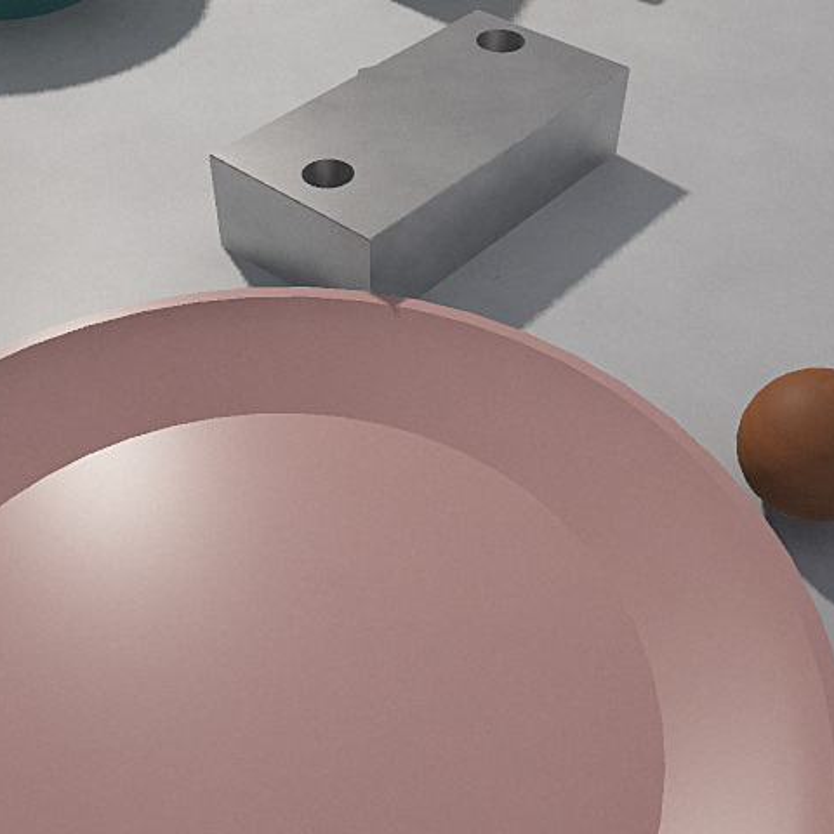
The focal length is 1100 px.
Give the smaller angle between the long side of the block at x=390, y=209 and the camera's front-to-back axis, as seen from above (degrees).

40 deg

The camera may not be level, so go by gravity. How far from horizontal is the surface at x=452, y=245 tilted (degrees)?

90 deg

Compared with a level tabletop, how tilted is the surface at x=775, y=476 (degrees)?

84 deg

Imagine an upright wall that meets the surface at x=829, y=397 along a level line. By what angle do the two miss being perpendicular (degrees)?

10 deg

